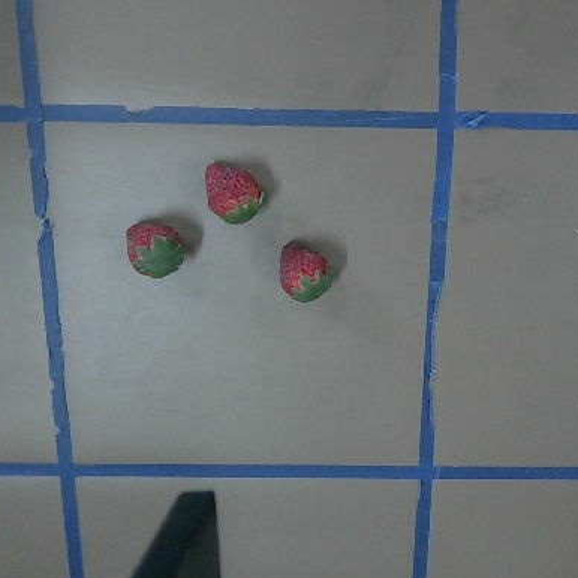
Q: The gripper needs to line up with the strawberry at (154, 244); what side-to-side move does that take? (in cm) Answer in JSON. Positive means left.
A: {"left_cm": 14.0}
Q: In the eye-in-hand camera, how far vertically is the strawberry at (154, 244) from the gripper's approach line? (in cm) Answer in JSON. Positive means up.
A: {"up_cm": 3.8}
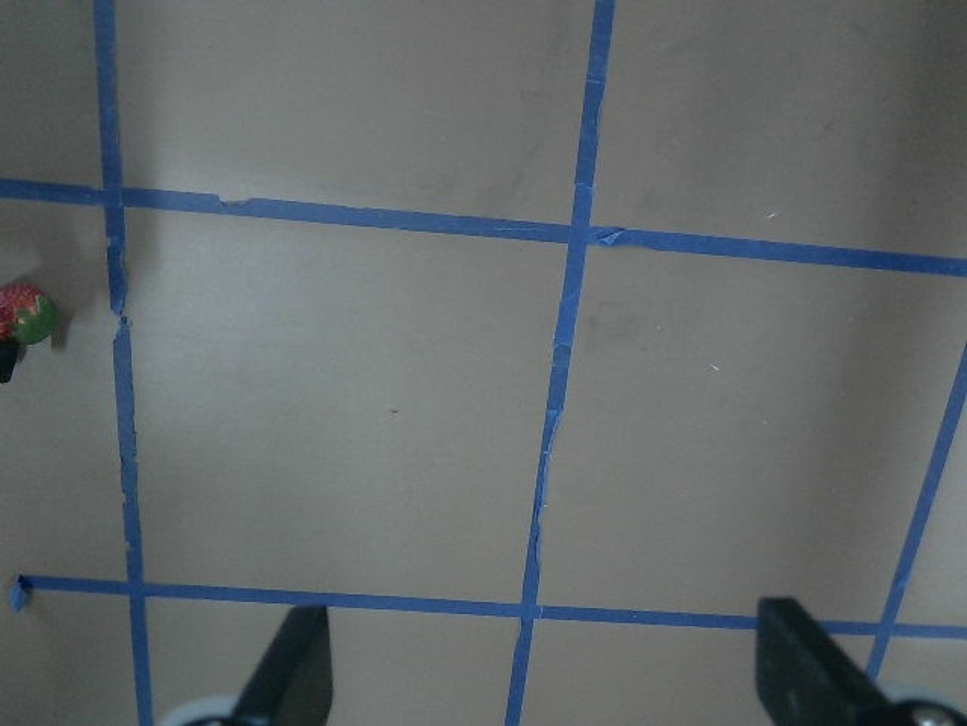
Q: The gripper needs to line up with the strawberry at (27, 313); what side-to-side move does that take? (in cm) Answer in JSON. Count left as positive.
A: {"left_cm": 24.5}
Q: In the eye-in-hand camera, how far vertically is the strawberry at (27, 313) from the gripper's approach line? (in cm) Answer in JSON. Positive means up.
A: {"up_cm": 6.4}
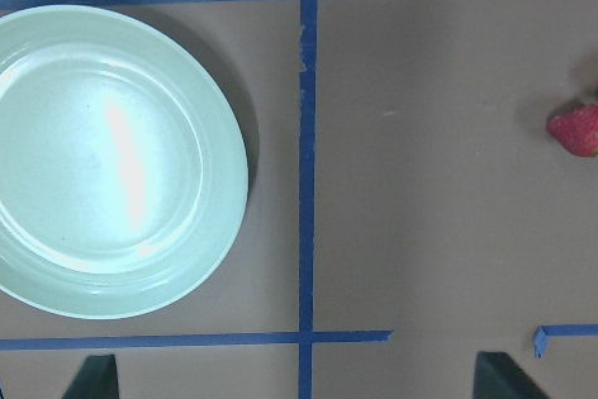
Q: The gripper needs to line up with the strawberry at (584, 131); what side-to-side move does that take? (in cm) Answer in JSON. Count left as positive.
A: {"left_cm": -17.5}
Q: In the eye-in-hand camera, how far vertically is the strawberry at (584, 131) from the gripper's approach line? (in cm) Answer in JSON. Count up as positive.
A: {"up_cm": 5.3}
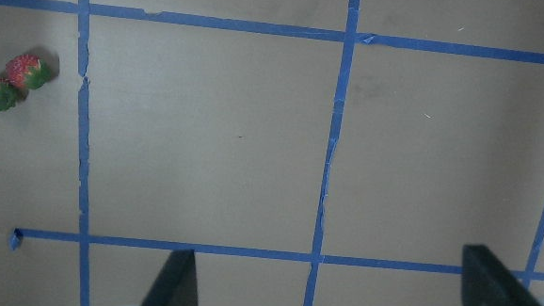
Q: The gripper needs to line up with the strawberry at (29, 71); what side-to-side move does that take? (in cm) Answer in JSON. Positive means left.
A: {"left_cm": 24.4}
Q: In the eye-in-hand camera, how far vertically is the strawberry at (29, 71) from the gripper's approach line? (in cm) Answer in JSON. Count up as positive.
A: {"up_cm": 6.0}
